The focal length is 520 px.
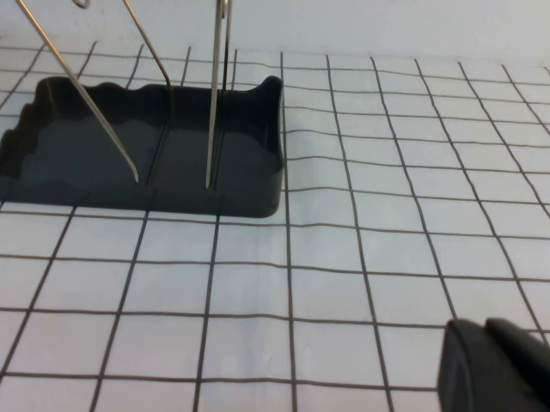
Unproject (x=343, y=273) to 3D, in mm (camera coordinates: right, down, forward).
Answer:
(46, 37, 342)

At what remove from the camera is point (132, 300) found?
1.031ft

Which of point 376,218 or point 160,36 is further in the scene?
point 160,36

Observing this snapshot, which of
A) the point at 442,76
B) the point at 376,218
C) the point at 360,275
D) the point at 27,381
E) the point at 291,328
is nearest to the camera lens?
the point at 27,381

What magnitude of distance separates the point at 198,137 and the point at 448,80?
0.918 ft

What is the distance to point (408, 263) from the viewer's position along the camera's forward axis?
35.3 centimetres

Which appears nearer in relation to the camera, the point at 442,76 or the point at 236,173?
the point at 236,173

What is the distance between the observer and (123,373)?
0.915 ft

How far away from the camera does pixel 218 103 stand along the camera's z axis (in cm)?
46.5

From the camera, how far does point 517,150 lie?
0.462m

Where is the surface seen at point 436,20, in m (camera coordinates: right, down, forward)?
(0.175, -0.213, 0.566)

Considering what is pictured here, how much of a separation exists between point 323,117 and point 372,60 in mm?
139

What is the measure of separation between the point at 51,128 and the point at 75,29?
0.185 m

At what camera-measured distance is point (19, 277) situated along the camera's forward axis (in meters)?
0.320

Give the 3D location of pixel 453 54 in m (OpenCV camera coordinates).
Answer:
(0.202, -0.184, 0.592)

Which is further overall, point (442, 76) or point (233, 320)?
point (442, 76)

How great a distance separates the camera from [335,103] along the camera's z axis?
0.502m

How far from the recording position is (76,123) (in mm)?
450

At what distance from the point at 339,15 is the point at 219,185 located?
0.897 ft

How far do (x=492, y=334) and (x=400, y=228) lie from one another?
27.6 cm

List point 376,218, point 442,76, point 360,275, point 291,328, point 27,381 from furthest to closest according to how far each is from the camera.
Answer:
point 442,76
point 376,218
point 360,275
point 291,328
point 27,381

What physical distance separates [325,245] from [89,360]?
0.166m

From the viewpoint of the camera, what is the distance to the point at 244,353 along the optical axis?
0.962 ft
